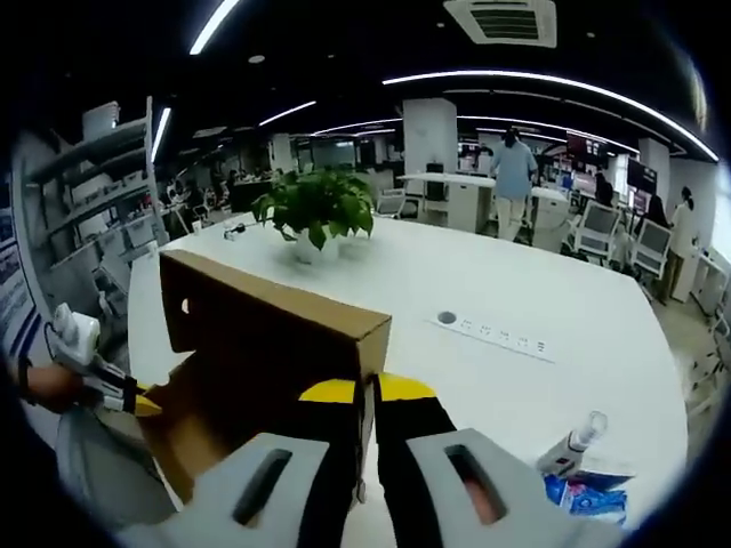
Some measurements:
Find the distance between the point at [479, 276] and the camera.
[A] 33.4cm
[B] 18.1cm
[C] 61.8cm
[C]
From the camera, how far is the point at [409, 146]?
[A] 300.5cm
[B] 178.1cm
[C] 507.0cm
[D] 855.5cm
[C]
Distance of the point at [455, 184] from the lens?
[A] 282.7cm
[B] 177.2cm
[A]
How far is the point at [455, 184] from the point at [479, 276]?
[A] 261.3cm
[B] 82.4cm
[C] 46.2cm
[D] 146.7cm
[A]
